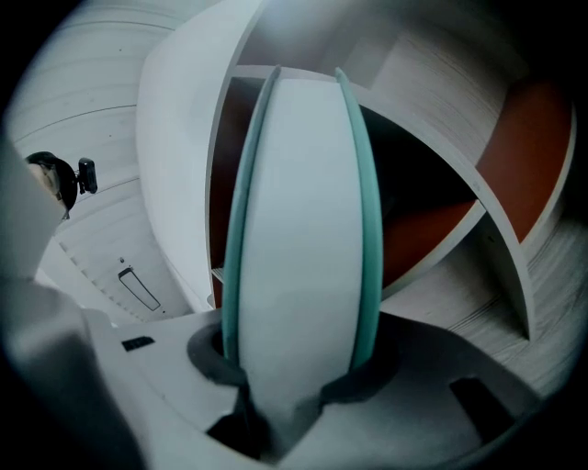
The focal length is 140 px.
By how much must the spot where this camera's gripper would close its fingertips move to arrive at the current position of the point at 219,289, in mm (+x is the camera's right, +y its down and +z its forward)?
(-200, 104, 235)

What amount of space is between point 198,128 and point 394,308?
0.654m

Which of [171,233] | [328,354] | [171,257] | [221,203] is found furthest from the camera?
[171,257]

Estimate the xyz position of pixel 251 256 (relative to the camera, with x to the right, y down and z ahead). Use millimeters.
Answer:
(-19, 10, 59)

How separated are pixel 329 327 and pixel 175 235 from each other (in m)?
1.041

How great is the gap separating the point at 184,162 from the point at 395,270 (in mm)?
596

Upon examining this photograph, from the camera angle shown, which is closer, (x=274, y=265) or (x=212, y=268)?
(x=274, y=265)

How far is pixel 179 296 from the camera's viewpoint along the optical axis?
2.534m

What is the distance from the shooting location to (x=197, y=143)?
304mm

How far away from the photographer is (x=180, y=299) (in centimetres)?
260.8

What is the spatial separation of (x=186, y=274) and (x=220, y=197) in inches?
53.44

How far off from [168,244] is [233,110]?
142.4 cm

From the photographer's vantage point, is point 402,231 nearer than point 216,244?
Yes

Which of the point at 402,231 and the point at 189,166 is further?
the point at 189,166

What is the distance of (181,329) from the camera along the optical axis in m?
0.049

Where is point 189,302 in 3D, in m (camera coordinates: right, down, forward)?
(-2.300, 1.539, 2.451)

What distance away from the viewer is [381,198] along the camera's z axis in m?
0.176

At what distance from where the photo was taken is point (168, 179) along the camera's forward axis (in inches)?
18.99

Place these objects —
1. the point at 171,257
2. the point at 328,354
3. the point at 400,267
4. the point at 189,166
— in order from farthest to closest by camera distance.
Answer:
the point at 171,257 → the point at 189,166 → the point at 400,267 → the point at 328,354

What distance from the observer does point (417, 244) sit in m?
0.092

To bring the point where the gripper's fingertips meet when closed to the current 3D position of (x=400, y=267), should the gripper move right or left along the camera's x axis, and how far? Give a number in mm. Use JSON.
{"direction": "right", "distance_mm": 95}

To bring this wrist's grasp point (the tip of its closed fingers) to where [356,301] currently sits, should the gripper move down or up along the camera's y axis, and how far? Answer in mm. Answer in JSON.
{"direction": "up", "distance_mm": 22}

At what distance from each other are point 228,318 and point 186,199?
58.1 cm

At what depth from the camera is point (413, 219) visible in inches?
4.53

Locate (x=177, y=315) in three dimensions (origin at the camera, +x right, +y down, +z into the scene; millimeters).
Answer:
(-3121, 2219, 2747)

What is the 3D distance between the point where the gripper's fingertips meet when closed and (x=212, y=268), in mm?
216

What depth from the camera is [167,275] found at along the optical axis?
1.966m
